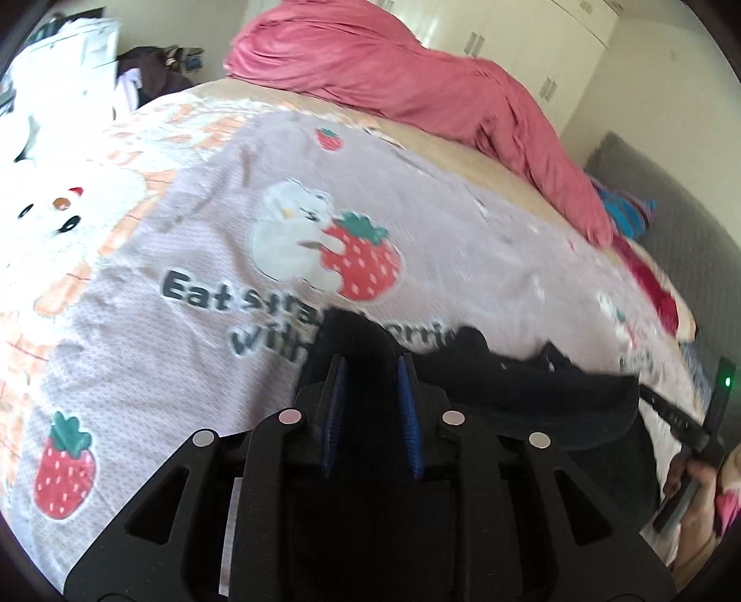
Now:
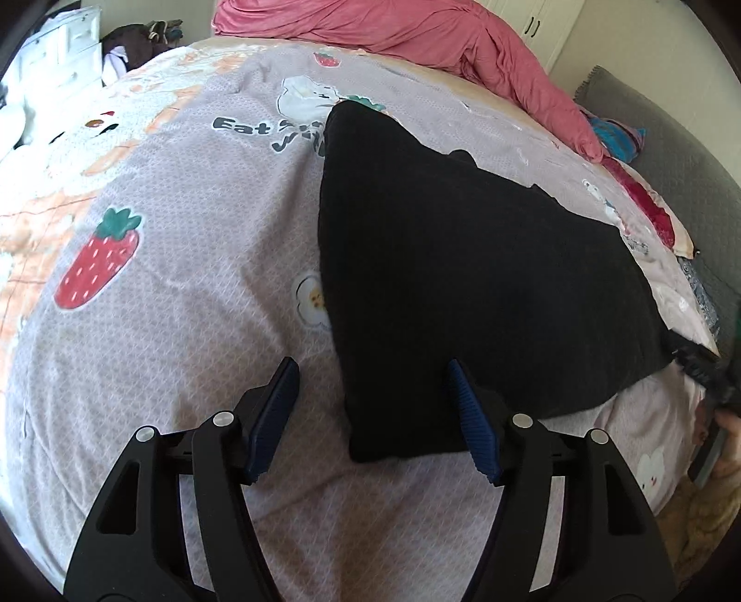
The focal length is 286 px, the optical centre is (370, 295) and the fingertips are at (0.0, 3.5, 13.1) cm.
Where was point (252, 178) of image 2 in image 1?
[204, 405]
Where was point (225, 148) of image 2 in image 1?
[174, 337]
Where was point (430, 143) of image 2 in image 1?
[435, 305]
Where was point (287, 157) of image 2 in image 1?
[247, 371]
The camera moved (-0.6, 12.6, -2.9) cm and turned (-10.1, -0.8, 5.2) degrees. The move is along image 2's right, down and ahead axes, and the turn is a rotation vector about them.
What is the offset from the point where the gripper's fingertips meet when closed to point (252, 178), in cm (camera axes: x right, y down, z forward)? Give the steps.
Same point in image 1: (204, 405)
Lens distortion: too large to triangulate
Depth ≈ 17.3 cm
Right of the camera ≈ -8.1 cm
Down from the camera ≈ -8.1 cm
From the fingertips = (right, down, depth) - fingertips = (-8.1, -8.1, 17.3) - (0.0, 3.5, 13.1) = (-8.1, -11.6, 4.2) cm
Is that point where the fingertips would close? no
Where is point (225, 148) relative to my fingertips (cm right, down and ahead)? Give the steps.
Same point in image 1: (174, 337)
Lens distortion: too large to triangulate
Depth ≈ 18.1 cm
Right of the camera ≈ -11.3 cm
Down from the camera ≈ -11.5 cm
From the fingertips = (right, down, depth) - fingertips = (-11.3, -11.5, 18.1) - (0.0, 3.5, 13.1) = (-11.3, -15.0, 5.0) cm
Is that point where the fingertips would close? no
